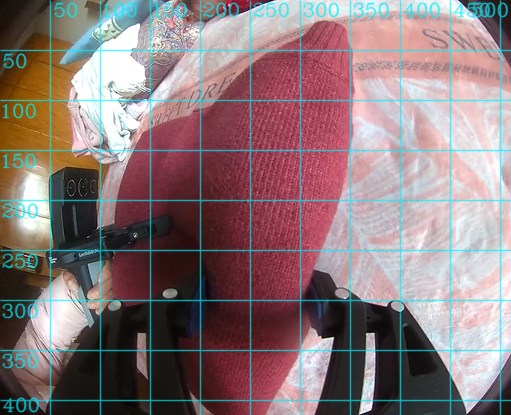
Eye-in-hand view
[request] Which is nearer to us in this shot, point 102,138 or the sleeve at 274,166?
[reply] Out of point 102,138 and the sleeve at 274,166, closest to the camera is the sleeve at 274,166.
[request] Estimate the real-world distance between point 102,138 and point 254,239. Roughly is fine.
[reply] distance from point 102,138 to point 254,239 is roughly 83cm
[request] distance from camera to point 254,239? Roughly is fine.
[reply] The camera is separated from point 254,239 by 9cm.
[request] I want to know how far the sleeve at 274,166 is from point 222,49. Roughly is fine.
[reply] The distance separating the sleeve at 274,166 and point 222,49 is roughly 40cm.
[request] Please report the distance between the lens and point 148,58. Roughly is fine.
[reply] From the viewpoint of this photo, point 148,58 is 38cm away.
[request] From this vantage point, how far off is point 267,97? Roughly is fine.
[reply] From the viewpoint of this photo, point 267,97 is 10cm away.
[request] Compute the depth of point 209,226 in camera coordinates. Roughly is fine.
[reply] From the lens, point 209,226 is about 10cm away.
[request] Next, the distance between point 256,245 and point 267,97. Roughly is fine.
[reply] The vector from point 256,245 to point 267,97 has a length of 8cm.
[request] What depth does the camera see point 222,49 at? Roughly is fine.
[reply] The camera sees point 222,49 at a depth of 31cm.
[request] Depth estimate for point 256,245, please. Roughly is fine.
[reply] The z-distance from the camera to point 256,245 is 9cm.
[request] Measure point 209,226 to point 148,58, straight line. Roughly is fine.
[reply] The distance separating point 209,226 and point 148,58 is roughly 61cm.
